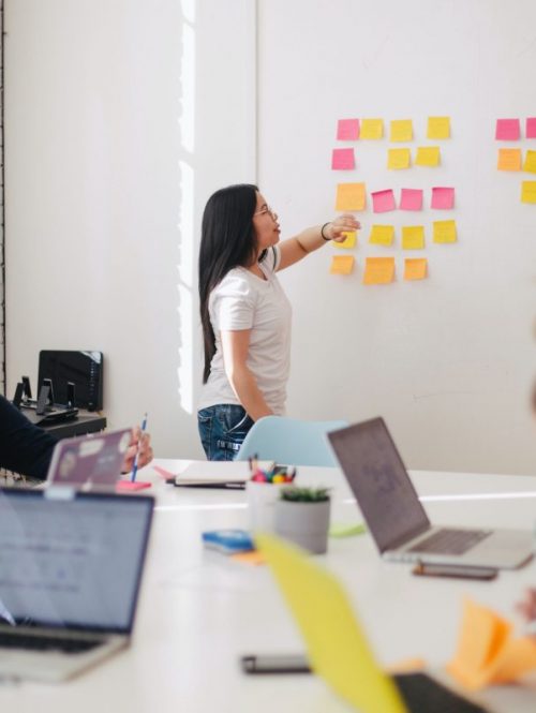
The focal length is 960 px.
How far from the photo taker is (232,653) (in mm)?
1173

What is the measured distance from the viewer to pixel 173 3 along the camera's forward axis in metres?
3.84

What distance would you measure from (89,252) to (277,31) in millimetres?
1177

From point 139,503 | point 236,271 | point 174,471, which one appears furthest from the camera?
point 236,271

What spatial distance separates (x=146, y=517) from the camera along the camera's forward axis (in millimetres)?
1123

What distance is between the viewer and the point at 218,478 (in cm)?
226

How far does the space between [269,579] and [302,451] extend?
1.26 meters

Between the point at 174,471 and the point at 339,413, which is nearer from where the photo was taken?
the point at 174,471

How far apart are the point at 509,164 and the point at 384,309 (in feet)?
2.29

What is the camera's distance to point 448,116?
355cm

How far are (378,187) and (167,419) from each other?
4.15ft

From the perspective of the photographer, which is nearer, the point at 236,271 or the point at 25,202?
the point at 236,271

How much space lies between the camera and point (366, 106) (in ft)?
11.9

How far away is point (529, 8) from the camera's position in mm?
3449

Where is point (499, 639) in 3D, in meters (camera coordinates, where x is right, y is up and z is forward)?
(0.25, -0.31, 1.06)

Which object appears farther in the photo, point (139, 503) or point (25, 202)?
point (25, 202)

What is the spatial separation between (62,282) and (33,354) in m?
0.34

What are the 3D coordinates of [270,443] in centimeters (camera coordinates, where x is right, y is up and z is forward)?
(1, -25, 276)

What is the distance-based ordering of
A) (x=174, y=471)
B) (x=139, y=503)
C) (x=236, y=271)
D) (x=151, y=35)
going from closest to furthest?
1. (x=139, y=503)
2. (x=174, y=471)
3. (x=236, y=271)
4. (x=151, y=35)

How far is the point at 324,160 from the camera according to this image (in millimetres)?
3695

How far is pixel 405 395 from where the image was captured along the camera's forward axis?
3.66 meters

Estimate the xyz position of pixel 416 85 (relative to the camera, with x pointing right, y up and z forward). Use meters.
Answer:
(0.55, 1.01, 3.58)

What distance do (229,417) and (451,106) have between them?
55.7 inches
